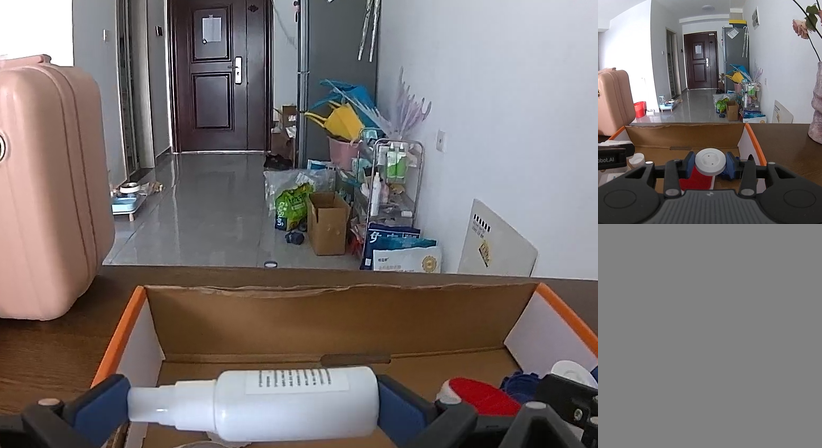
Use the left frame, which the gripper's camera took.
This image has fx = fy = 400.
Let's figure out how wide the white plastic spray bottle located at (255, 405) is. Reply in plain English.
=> It's about 1.0 inches across.
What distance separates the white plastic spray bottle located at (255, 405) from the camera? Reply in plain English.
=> Roughly 4.9 inches.
